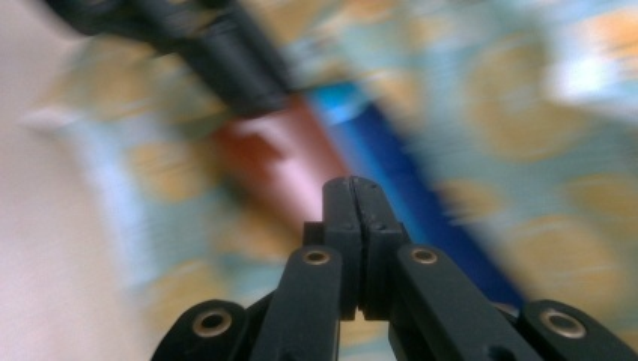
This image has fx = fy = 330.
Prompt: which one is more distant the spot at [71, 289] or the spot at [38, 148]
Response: The spot at [38, 148].

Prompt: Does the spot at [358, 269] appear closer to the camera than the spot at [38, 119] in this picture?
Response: Yep.

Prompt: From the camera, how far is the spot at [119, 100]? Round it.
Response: 0.21m.

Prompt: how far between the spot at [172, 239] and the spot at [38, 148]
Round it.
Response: 0.10m.

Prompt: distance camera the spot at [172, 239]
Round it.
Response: 0.18m.

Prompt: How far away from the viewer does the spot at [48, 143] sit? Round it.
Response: 0.20m.

